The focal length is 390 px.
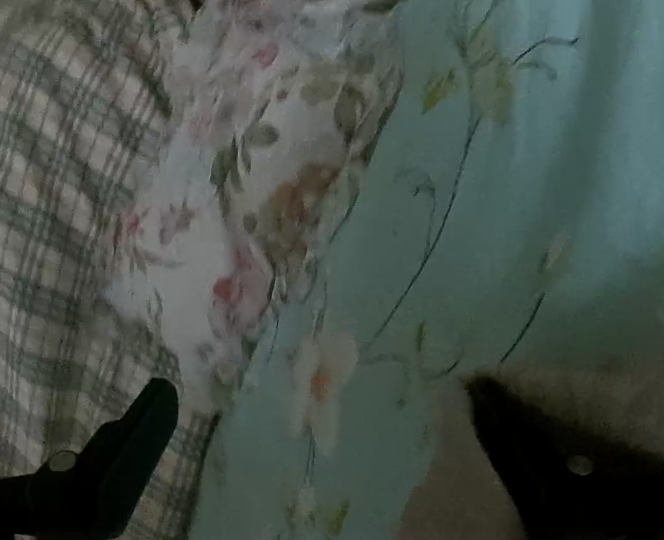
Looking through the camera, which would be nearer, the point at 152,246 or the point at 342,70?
the point at 342,70

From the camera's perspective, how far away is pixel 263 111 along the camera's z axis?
0.373 meters

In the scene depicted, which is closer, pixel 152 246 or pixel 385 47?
pixel 385 47

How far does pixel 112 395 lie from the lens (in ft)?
1.415

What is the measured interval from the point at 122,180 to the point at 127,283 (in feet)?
0.431

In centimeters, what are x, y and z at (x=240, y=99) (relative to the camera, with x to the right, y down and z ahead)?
(-9.9, -18.8, 39.4)

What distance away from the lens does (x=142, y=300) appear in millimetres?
462

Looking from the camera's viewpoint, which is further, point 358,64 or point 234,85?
point 234,85

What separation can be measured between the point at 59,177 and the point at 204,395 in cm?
32.7

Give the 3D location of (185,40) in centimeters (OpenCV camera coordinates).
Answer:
(-19.2, -30.8, 43.2)

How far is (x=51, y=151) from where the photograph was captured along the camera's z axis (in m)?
0.366

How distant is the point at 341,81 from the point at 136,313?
36.9 centimetres

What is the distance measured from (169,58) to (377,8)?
277 millimetres

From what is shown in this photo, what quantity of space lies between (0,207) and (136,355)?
26.4cm

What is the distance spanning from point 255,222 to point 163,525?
42.7 cm

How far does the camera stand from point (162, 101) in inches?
17.35

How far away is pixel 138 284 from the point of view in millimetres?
459

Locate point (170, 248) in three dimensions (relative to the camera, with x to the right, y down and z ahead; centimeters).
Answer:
(-18.7, -2.6, 43.0)

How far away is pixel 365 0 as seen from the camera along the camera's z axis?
332 mm

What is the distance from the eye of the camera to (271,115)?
0.367 metres

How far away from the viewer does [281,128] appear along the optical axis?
36.1cm
